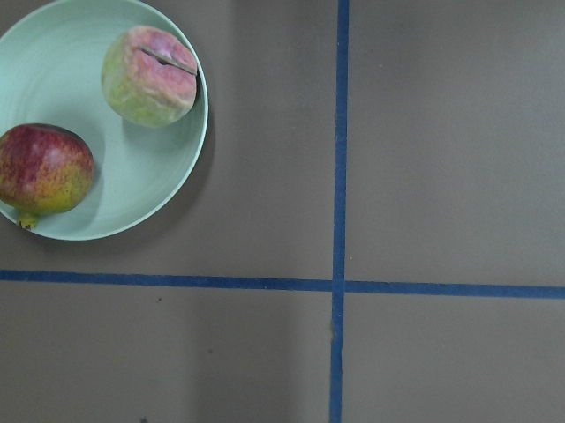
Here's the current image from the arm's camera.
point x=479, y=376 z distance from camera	13.2 inches
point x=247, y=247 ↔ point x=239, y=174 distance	2.6 inches
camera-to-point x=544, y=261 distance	13.4 inches
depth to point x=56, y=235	13.7 inches
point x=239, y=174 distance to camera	14.6 inches
